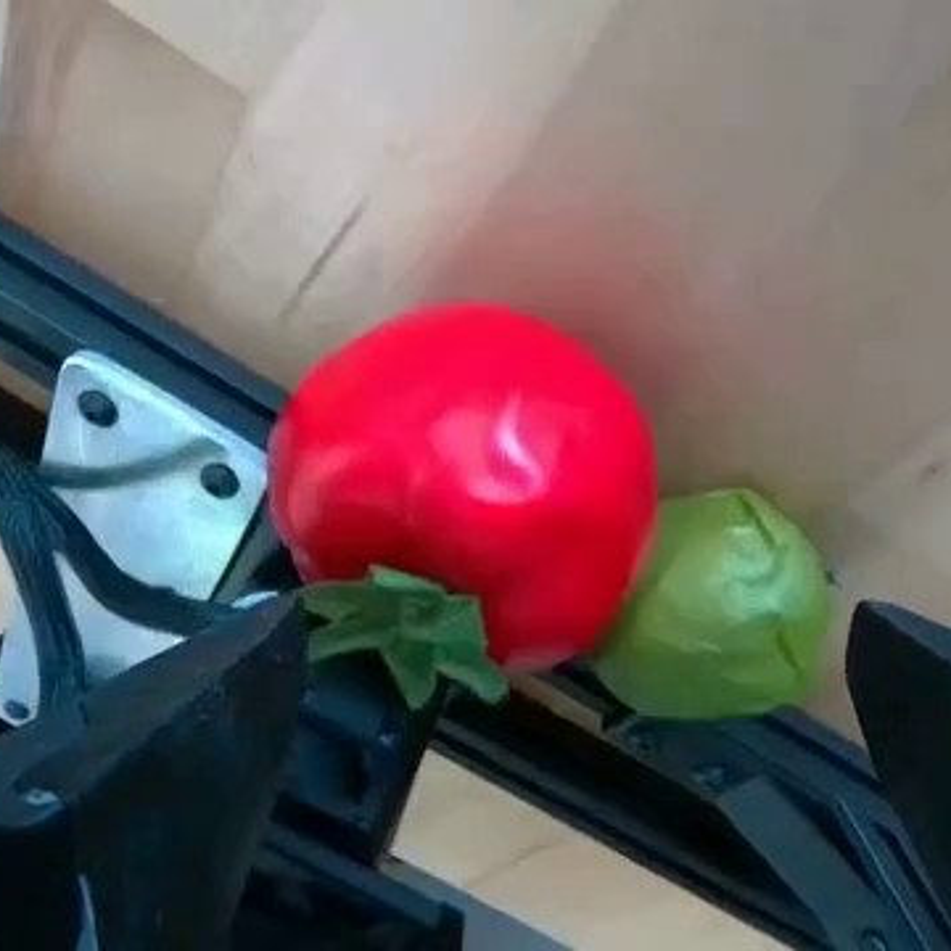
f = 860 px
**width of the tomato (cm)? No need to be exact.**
About 7 centimetres across.

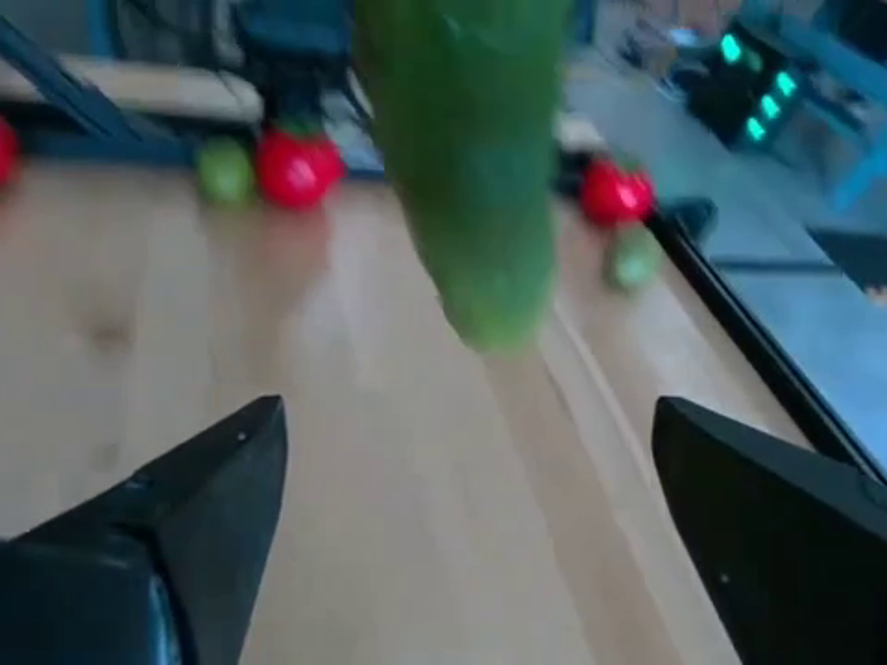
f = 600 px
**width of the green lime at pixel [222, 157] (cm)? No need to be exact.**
About 4 centimetres across.

